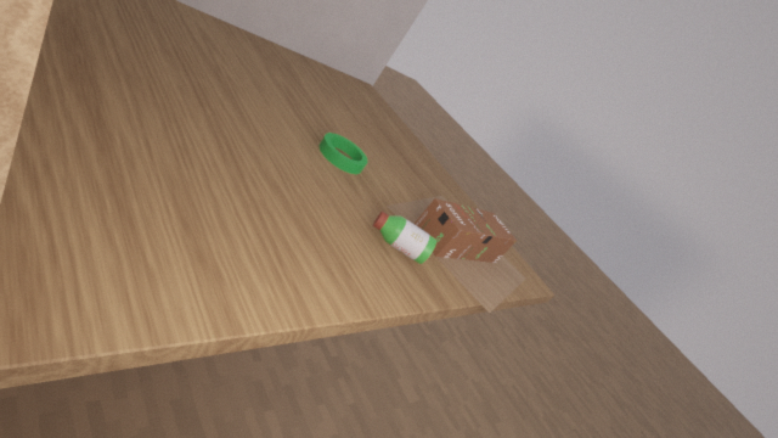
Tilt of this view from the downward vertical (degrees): 65
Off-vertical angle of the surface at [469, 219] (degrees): 90
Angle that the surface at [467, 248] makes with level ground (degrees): 90
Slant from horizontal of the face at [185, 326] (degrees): 0
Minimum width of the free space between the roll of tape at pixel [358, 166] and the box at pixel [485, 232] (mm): 154
